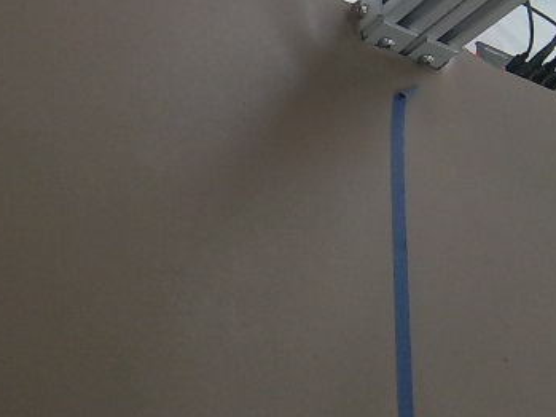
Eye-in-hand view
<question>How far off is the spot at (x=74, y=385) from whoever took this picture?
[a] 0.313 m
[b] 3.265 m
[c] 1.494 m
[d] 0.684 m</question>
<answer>[a] 0.313 m</answer>
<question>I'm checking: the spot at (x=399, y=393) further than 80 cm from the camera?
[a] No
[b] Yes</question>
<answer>[a] No</answer>
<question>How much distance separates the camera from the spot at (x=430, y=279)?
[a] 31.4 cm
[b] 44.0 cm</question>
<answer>[b] 44.0 cm</answer>
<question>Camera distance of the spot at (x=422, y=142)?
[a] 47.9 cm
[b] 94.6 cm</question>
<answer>[a] 47.9 cm</answer>
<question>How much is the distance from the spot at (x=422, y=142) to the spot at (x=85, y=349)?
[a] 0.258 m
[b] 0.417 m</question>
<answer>[a] 0.258 m</answer>
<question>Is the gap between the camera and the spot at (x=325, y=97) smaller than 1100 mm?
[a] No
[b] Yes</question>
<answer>[b] Yes</answer>
